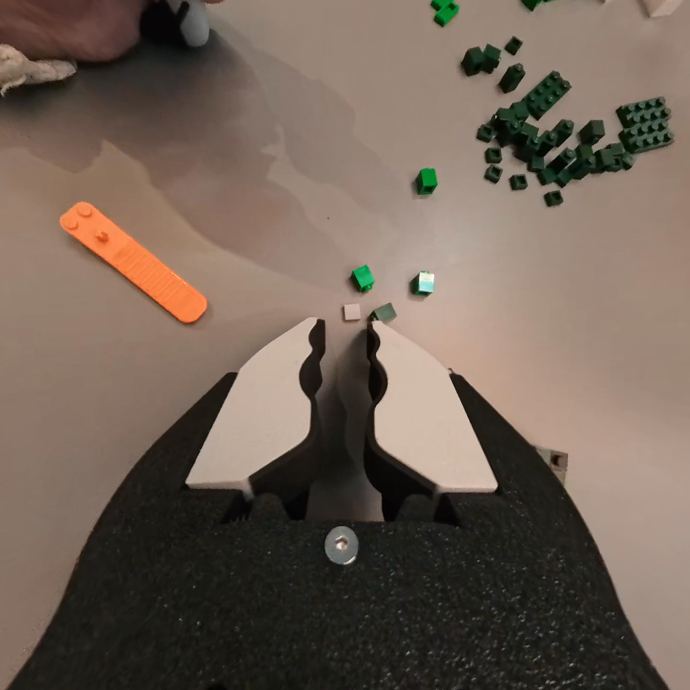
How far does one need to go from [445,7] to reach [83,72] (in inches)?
8.29

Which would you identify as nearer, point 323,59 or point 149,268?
point 149,268

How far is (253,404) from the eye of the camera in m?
0.082

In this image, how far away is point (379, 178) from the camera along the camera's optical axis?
162 mm

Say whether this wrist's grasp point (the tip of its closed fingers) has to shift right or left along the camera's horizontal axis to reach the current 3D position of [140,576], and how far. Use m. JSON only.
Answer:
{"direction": "left", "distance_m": 0.032}

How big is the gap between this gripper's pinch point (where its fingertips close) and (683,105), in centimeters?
27.3

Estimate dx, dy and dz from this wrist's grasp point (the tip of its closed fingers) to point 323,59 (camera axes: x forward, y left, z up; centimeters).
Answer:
(2.4, 1.2, 15.6)

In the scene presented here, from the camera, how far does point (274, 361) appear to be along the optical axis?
9.9 cm

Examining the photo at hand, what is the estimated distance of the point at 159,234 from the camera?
0.144m

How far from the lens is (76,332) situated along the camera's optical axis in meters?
0.134

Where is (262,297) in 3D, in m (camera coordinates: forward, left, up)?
(0.146, 0.041, 0.024)

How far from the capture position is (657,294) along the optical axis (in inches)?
6.68

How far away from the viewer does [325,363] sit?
145 millimetres

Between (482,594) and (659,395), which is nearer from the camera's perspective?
(482,594)

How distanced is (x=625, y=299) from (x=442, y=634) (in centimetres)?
20.6

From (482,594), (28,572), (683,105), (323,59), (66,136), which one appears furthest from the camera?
(683,105)

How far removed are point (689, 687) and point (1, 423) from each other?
342 mm

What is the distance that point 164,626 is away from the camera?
4.1 cm

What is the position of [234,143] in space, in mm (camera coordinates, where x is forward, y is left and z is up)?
(155, 59, 108)

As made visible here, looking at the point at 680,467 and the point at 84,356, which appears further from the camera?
the point at 680,467

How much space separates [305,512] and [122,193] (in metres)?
0.180

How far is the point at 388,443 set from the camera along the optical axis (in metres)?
0.071

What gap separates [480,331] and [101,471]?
19.3cm

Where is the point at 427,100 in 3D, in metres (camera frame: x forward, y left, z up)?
(0.172, -0.049, 0.145)

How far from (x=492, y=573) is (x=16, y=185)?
0.768 feet

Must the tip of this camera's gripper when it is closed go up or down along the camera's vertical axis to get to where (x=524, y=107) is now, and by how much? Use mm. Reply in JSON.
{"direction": "up", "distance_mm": 129}

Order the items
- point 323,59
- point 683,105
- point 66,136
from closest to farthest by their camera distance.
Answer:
1. point 66,136
2. point 323,59
3. point 683,105
